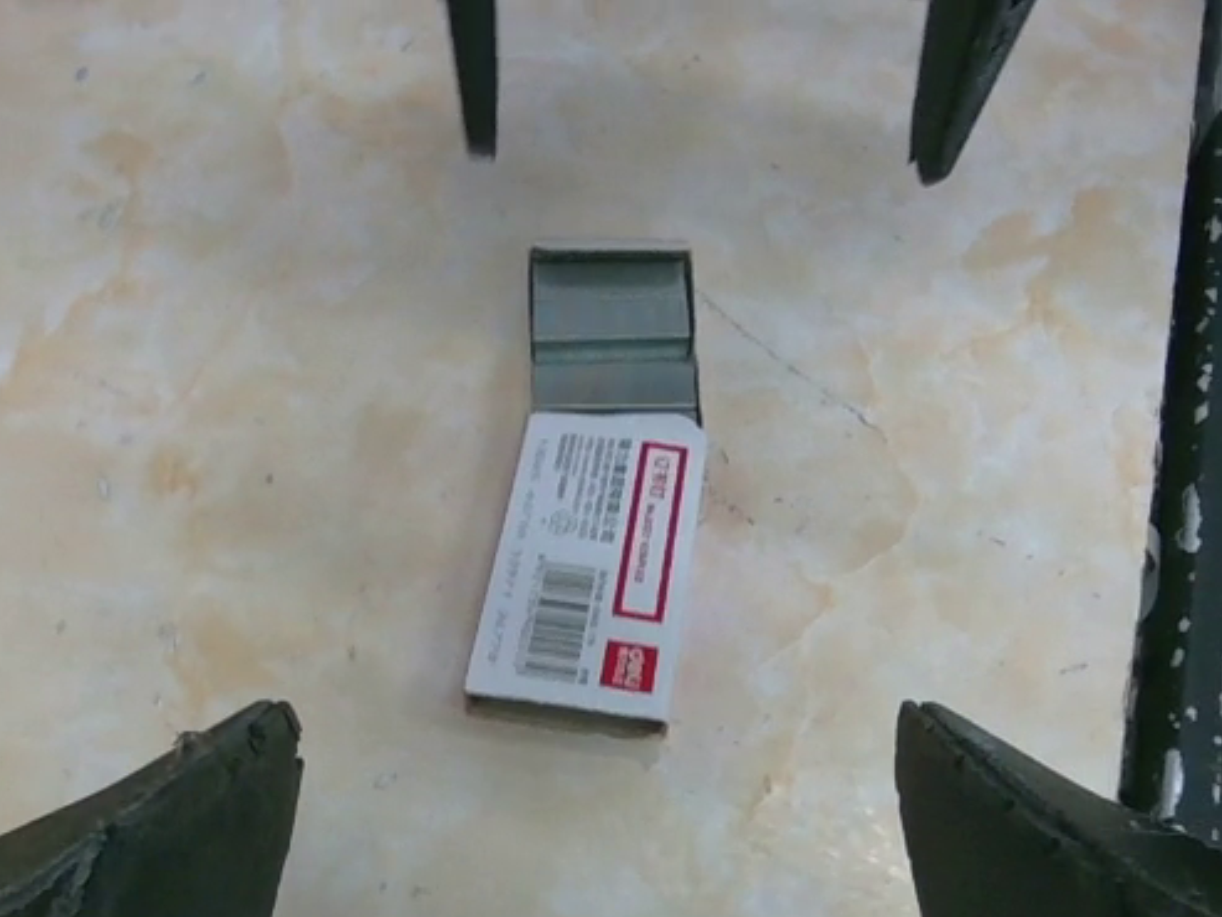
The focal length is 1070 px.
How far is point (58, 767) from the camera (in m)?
0.204
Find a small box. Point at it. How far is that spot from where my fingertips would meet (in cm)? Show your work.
Where the fingertips would meet: at (592, 731), depth ≈ 14.9 cm
Small box: at (578, 643), depth ≈ 20.3 cm
Forward = object depth - fingertip depth = 20.3 - 14.9 = 5.4 cm
Right of the fingertips ≈ -0.3 cm
Down from the fingertips ≈ -1.0 cm
Distance = √(forward² + right² + down²) = √(5.4² + (-0.3)² + (-1.0)²) = 5.5 cm
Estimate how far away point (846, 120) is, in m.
0.298
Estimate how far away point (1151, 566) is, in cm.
22.7
